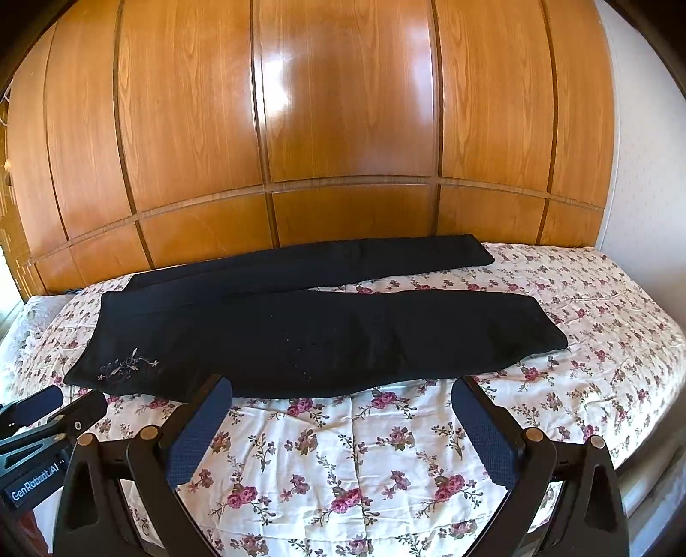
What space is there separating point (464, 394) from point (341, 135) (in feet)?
1.764

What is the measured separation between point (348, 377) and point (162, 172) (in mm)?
614

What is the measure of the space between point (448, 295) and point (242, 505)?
1.280 feet

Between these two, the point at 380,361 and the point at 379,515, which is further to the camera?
the point at 380,361

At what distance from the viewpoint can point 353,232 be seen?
60.3 centimetres

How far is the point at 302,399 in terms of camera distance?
271 mm

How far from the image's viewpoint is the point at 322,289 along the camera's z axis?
0.439 metres

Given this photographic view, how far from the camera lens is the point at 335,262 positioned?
46.8cm

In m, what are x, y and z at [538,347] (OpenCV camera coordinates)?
(0.279, 0.069, 0.290)

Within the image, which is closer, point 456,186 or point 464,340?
point 464,340

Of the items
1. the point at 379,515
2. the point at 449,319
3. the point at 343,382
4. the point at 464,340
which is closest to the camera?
the point at 379,515

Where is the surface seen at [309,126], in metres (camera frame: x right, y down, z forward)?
(-0.064, -0.355, 0.456)

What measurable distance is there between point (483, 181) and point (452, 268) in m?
0.272

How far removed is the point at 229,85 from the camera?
378mm

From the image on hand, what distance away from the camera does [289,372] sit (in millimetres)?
296

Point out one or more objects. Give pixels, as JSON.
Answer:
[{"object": "white wall", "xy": [642, 171]}]

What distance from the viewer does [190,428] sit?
0.070 metres

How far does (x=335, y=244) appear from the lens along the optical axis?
20.95 inches
